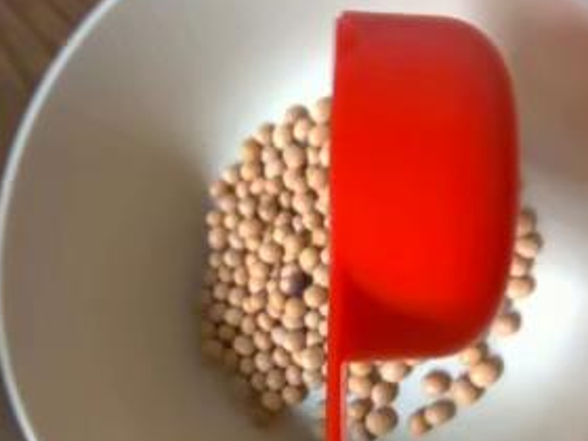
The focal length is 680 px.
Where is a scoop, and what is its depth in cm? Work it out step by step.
Pixel: (423, 208)
Edge pixels: (329, 271), (506, 273)
Span in pixels = √((506 − 329)² + (273 − 271)²) = 177 px
Real span ≈ 2.6 cm
Depth = focal length × real span / span in pixels = 680 × 2.6 / 177 = 10.0 cm
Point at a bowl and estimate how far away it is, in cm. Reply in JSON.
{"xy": [198, 49], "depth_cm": 19.7}
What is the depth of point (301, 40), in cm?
20.1
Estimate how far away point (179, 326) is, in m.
0.224
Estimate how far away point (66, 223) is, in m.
0.195
